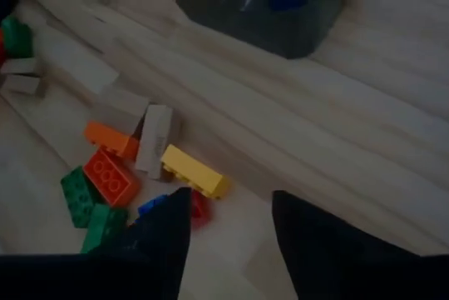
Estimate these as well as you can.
> If the image were rotated 180 degrees, which side of the orange brick at x=102, y=136 would the yellow brick at x=191, y=171 be on, right or left?
left
> Coming at the orange brick at x=102, y=136 from the side nearest the gripper: is that from the right or left in the image?
right
